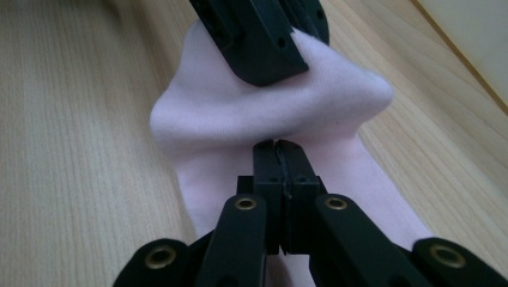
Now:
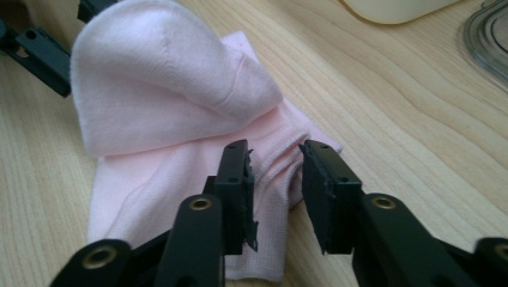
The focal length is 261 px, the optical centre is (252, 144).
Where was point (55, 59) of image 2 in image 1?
moved
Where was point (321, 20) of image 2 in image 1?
[471, 116]
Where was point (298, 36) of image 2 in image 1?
[447, 133]
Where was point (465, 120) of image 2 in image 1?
out of view
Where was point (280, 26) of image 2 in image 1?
[425, 115]
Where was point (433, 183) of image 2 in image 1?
out of view
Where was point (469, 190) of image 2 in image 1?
out of view
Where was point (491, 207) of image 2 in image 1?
out of view
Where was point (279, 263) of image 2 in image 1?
out of view
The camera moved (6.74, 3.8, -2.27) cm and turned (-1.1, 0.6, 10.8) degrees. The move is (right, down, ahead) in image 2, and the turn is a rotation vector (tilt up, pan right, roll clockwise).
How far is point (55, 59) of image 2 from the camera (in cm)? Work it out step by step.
Match in image 1: it moved, so can't triangulate
Depth by eye ≈ 9.8 cm
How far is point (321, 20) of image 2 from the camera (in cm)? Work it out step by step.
Match in image 1: (471, 116)
Lens distortion: small
Without the rotation = (471, 116) rotated by (1.1, -0.6, -10.8) degrees = (458, 71)
Disparity in x = 458 − 321 = 137 px
Pixels from centre = 458 − 252 = 206 px
Depth = (focal length × move right − pixels from centre × move ahead) ÷ disparity = (261 × 6.74 − 206 × (-2.27)) ÷ 137 = (1759.14 − (-467.62)) ÷ 137 = 2226.76 ÷ 137 = 16.3 cm
